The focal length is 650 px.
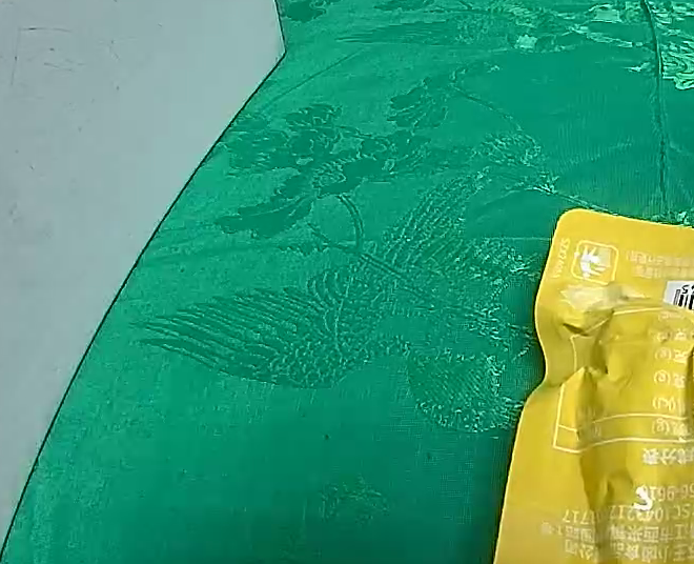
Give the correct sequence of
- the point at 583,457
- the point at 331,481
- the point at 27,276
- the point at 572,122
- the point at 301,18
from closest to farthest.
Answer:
the point at 583,457
the point at 331,481
the point at 27,276
the point at 572,122
the point at 301,18

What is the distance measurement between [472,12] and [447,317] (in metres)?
0.214

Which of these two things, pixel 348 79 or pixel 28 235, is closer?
pixel 28 235

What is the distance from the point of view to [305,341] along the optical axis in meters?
0.161

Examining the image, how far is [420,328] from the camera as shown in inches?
6.10

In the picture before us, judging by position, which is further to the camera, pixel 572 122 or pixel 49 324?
pixel 572 122

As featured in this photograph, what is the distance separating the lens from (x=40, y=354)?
0.527 feet

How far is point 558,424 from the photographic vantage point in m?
0.110

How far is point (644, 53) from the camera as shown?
0.250 metres

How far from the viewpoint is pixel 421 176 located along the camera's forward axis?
0.202 m

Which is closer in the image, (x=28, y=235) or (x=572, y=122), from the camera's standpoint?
(x=28, y=235)

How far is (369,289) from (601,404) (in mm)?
75

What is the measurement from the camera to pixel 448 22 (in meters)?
0.301

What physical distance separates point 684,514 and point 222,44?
233 millimetres

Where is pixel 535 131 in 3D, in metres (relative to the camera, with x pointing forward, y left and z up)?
(0.212, -0.061, 0.053)

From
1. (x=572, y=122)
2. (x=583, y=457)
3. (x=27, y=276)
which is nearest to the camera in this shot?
(x=583, y=457)

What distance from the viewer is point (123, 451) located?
0.149m

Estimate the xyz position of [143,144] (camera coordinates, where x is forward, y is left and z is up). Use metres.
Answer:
(0.206, 0.069, 0.047)

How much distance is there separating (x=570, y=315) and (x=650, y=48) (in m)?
0.180

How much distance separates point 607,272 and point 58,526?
0.145m

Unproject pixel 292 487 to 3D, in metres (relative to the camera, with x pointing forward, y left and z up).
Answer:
(0.131, 0.012, -0.042)

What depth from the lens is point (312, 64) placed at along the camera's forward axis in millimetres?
289

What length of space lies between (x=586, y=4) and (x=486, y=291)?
0.221 m
